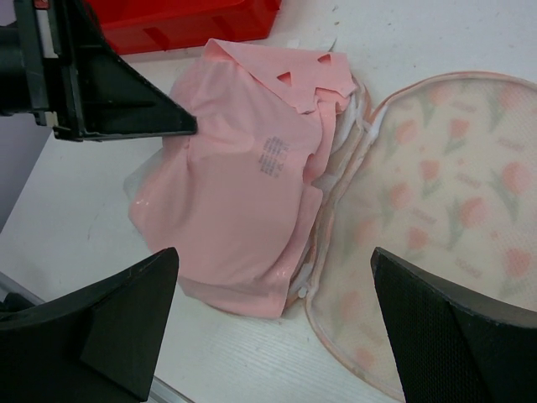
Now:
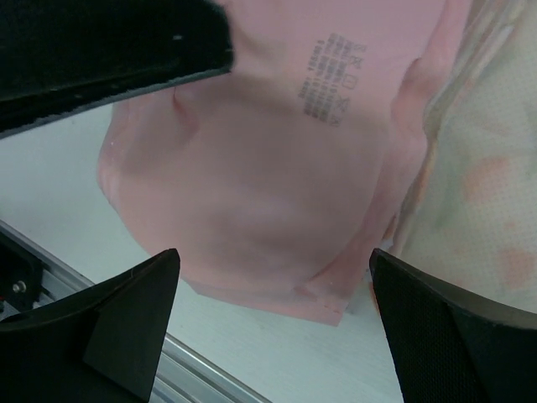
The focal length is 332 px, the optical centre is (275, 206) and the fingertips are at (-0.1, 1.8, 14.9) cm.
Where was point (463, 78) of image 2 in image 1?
[344, 180]
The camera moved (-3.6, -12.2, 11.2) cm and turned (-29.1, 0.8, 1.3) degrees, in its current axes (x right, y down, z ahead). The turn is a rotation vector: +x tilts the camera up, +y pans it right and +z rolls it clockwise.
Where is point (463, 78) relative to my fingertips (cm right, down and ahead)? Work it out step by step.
Same point in image 1: (344, 180)
Lens distortion: small
With the camera's turn undone = (344, 180) rotated by (29.1, -0.8, -1.3) degrees = (349, -16)
Disparity in x = 349 - 463 = -114 px
Pixels from centre = 349 - 275 = 74 px
Depth = (focal length × move right - pixels from centre × move ahead) / disparity = (332 × (-3.6) - 74 × 11.2) / (-114) = (-1195.2 - 828.8) / (-114) = -2024 / (-114) = 17.8 cm
Right of the camera ≈ 10.3 cm
Down from the camera ≈ -7.0 cm
Offset = (right, down, depth) - fingertips = (10.3, -7.0, 17.8) - (-0.1, 1.8, 14.9) = (10.4, -8.8, 2.9) cm
Between the fingers? no
